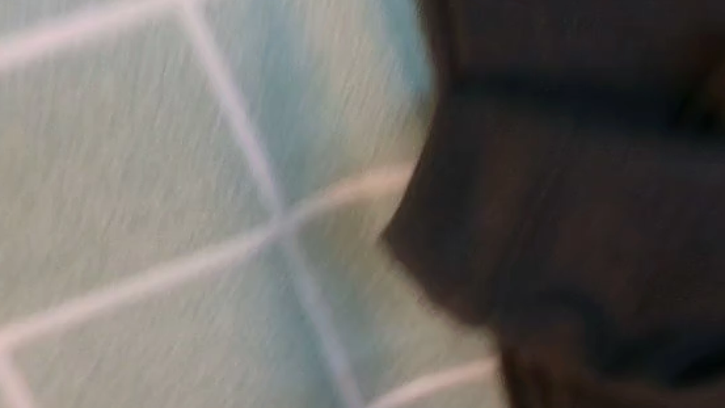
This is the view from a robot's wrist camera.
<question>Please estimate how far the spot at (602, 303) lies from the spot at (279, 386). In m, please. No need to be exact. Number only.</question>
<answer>0.06</answer>
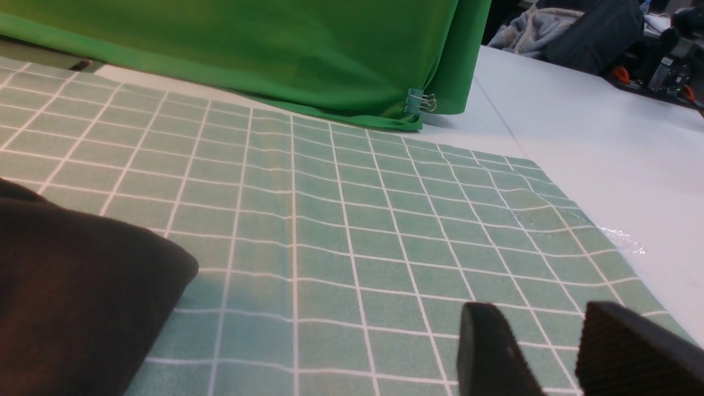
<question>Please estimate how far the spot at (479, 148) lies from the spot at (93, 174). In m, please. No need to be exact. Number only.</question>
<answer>0.49</answer>
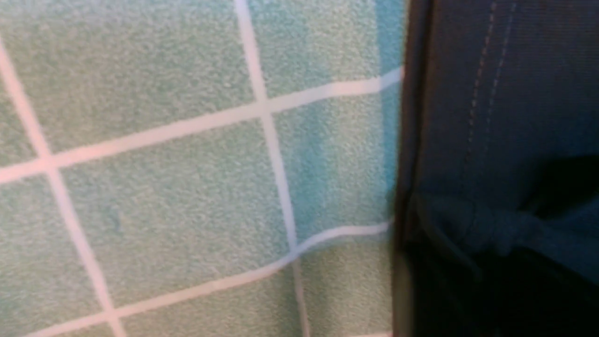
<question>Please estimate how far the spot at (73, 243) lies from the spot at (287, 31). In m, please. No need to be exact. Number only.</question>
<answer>0.07</answer>
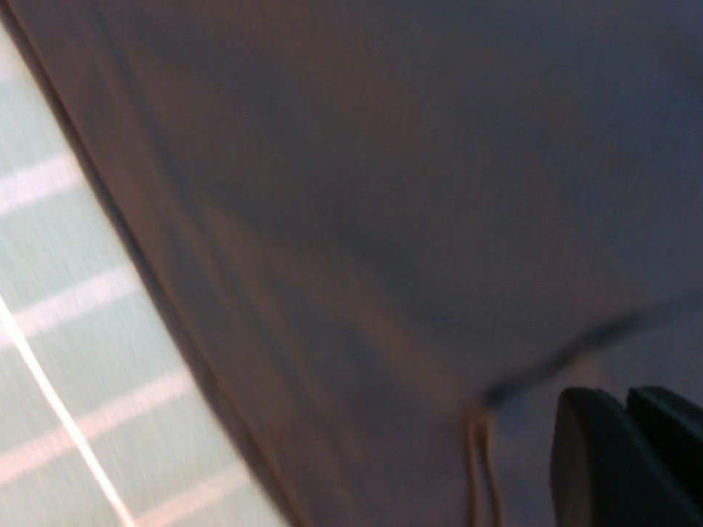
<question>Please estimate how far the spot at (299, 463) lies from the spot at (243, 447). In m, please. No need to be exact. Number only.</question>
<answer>0.02</answer>
